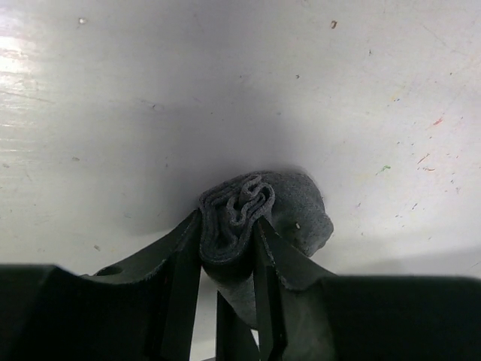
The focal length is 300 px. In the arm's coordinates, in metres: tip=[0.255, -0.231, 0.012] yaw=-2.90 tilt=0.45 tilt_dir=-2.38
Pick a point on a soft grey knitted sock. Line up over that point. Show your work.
Soft grey knitted sock: pixel (284, 197)
Going straight down, the gripper lands at: (227, 217)
Gap right in the picture ≈ 0.030 m
Gap up in the picture ≈ 0.006 m
Picture right, in the arm's axes = (cos(yaw), sin(yaw)) = (cos(-2.90), sin(-2.90)) = (-0.971, -0.239)
Picture up, in the arm's axes = (-sin(yaw), cos(yaw)) = (0.239, -0.971)
Move = gap right × picture right + gap up × picture up = 0.030 × (-0.971, -0.239) + 0.006 × (0.239, -0.971) = (-0.028, -0.013) m
Goal = tip + move = (0.255, -0.231) + (-0.028, -0.013) = (0.227, -0.244) m
Distance to move = √((-0.028)² + (-0.013)²) = 0.031 m
Already lined up (within 0.02 m)? 0.031 ≥ 0.02, so no
